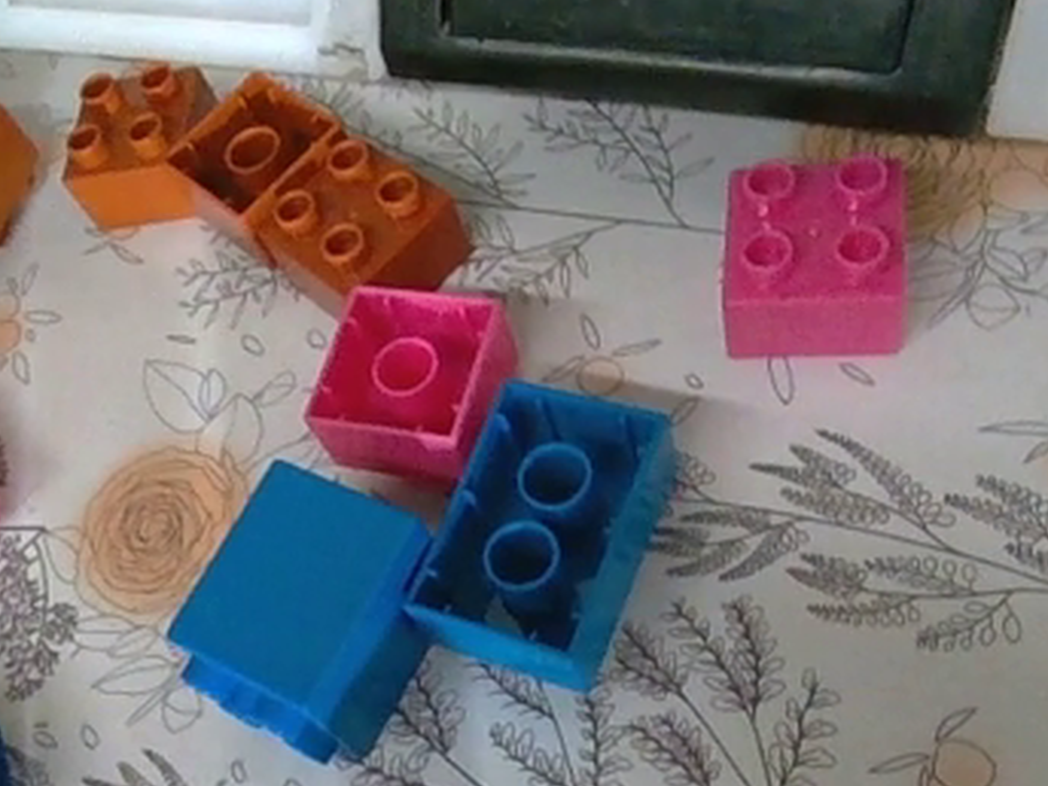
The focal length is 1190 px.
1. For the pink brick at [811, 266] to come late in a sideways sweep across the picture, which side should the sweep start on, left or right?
left
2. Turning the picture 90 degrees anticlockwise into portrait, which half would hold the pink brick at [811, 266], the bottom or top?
top
